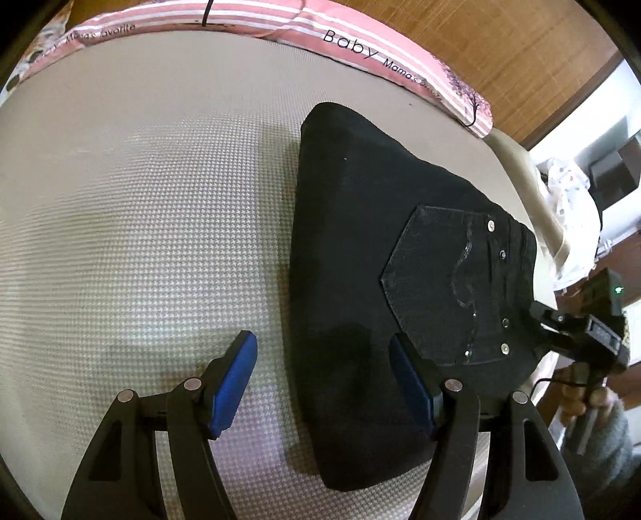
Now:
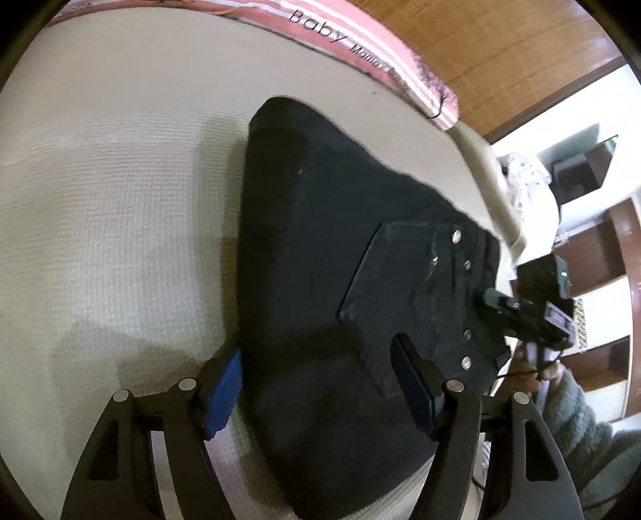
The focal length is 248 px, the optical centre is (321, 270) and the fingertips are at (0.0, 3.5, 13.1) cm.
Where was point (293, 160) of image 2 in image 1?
[337, 155]
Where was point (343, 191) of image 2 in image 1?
[385, 177]
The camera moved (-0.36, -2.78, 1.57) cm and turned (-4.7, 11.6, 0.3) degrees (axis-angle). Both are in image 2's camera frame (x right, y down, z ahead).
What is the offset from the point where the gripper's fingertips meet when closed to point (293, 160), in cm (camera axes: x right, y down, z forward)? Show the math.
In image 1: (337, 155)
Lens distortion: too large to triangulate
Depth by eye ≈ 12.1 cm
Right of the camera ≈ -1.5 cm
Down from the camera ≈ -5.8 cm
Offset = (right, down, depth) - fingertips = (-1.5, -5.8, 12.1) - (0.0, 3.5, 13.1) = (-1.5, -9.3, -1.0) cm
Between the fingers? no
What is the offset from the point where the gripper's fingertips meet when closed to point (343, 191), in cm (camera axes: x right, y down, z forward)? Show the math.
In image 1: (385, 177)
Lens distortion: too large to triangulate
Depth by eye ≈ 13.9 cm
Right of the camera ≈ 1.3 cm
Down from the camera ≈ -4.6 cm
Offset = (right, down, depth) - fingertips = (1.3, -4.6, 13.9) - (0.0, 3.5, 13.1) = (1.3, -8.1, 0.8) cm
Between the fingers? no
